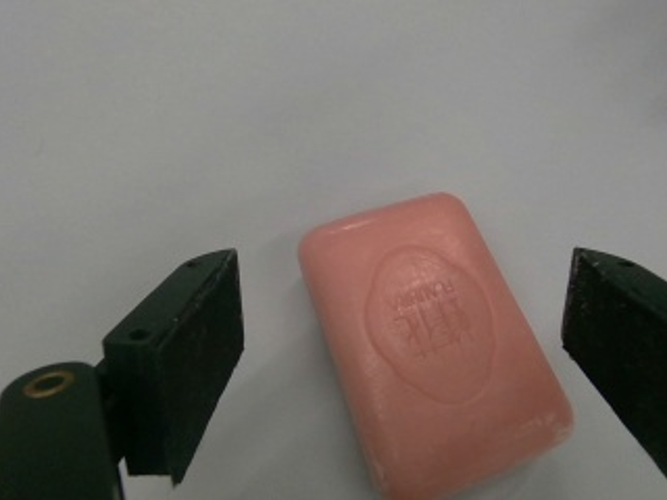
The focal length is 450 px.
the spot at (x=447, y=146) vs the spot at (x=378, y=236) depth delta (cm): 5
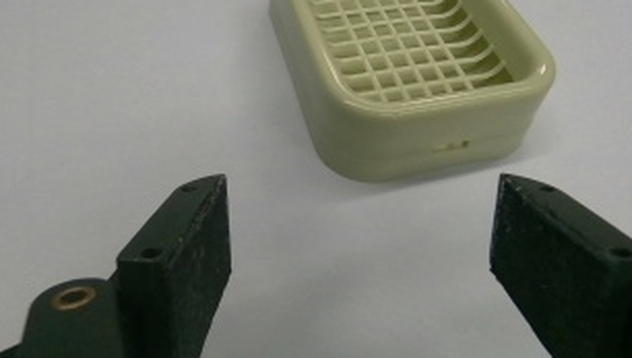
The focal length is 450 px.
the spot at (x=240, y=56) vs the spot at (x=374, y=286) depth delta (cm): 6
